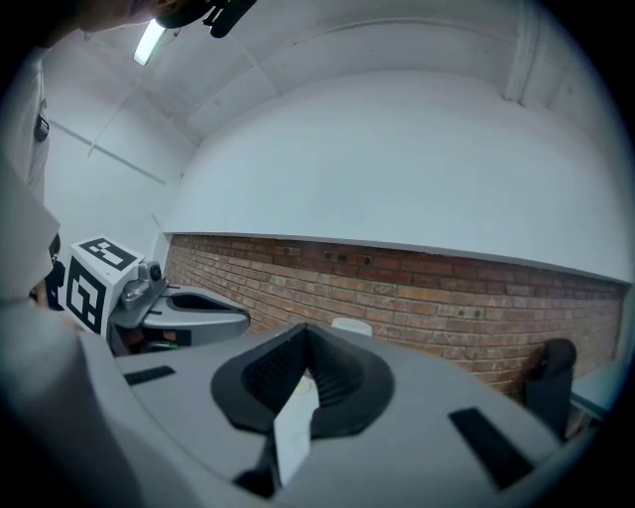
**is the surface at x=318, y=166 further away than 500 millimeters from cam
Yes or no?**
Yes.

**What is the depth value of the surface at x=293, y=170?**
Approximately 753 millimeters.

**Need depth of the surface at x=345, y=193 from the camera.**
Approximately 603 millimeters.

**Does the surface at x=371, y=220 appear closer to the camera than the surface at x=201, y=133 in this picture? Yes or no?**
Yes.

**From the camera, how far is the surface at x=205, y=303?**
Approximately 156 millimeters.

